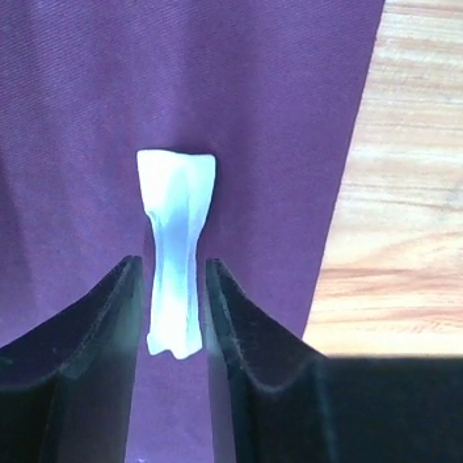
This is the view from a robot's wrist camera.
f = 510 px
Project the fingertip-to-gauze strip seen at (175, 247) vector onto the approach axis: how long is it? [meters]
approx. 0.009 m

